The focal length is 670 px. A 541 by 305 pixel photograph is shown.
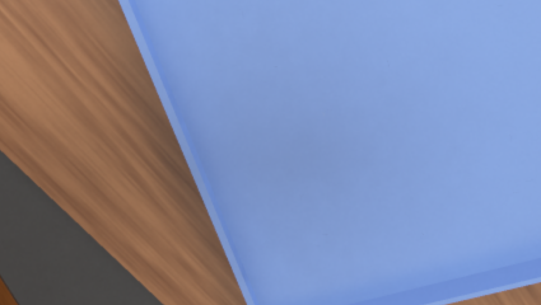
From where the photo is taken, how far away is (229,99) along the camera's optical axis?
18.8 centimetres

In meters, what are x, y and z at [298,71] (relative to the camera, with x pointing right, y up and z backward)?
(0.007, 0.021, -0.186)

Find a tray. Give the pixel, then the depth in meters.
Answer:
[423,89], 0.193 meters

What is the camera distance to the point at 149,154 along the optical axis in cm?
19.7

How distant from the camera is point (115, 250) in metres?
0.215

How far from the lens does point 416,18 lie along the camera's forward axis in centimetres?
18.2

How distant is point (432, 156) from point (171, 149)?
76mm

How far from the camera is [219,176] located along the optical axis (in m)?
0.200

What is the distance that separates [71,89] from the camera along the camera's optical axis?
18.4 cm

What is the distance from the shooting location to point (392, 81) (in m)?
0.191

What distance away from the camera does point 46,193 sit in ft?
0.666

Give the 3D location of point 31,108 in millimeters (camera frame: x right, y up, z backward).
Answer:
(-68, 13, -185)
